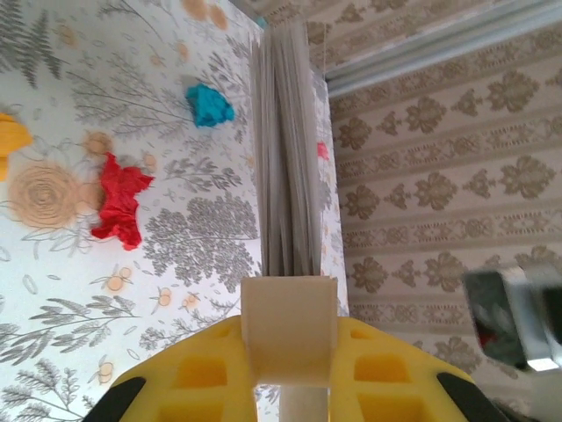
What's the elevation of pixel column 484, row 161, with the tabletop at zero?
23.8 centimetres
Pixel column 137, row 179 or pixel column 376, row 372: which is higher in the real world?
pixel column 376, row 372
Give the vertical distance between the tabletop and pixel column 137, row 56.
0.0 centimetres
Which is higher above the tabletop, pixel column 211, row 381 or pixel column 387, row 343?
pixel column 387, row 343
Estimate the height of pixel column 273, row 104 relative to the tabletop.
20.6 centimetres
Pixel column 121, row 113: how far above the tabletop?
0.0 centimetres
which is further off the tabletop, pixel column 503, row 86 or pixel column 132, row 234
pixel column 503, row 86
